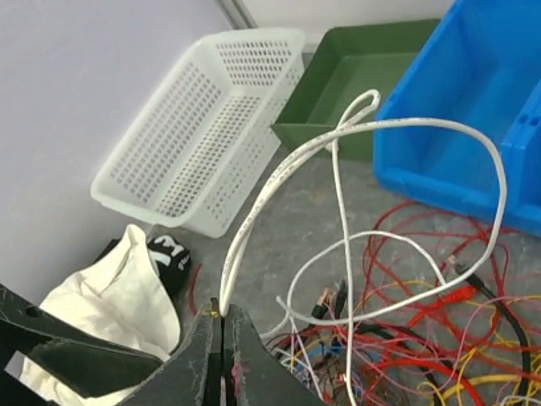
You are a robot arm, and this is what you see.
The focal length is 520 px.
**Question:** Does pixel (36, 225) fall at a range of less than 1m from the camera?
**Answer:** yes

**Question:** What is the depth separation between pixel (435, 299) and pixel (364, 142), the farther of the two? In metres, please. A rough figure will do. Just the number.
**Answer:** 0.12

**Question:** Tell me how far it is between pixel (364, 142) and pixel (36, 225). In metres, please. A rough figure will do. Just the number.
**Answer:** 0.50

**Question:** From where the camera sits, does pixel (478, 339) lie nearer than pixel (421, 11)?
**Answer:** yes

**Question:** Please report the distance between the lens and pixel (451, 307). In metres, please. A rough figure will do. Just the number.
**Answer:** 0.54

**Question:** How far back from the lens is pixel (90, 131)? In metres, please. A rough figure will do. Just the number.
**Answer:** 0.81

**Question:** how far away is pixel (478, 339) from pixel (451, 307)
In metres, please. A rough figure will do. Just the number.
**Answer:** 0.04

